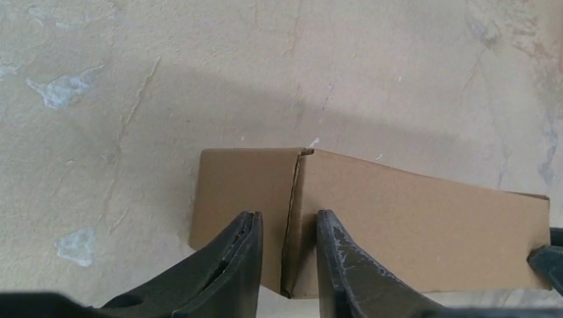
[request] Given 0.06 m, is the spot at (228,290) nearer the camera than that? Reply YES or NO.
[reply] NO.
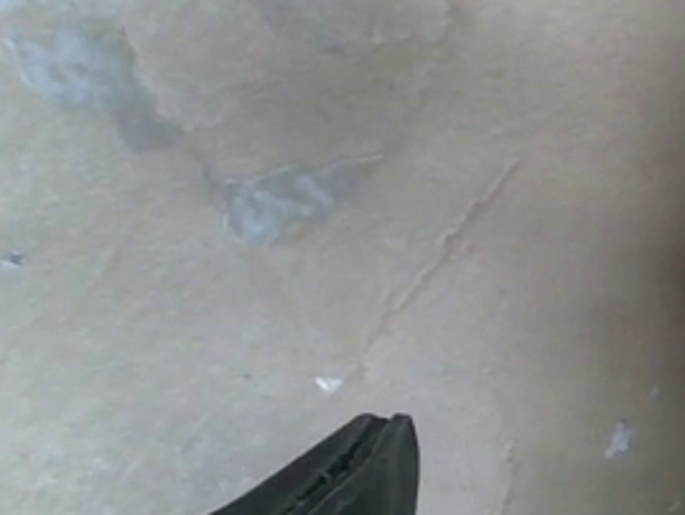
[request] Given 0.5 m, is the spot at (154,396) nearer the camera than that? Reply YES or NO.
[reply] YES.
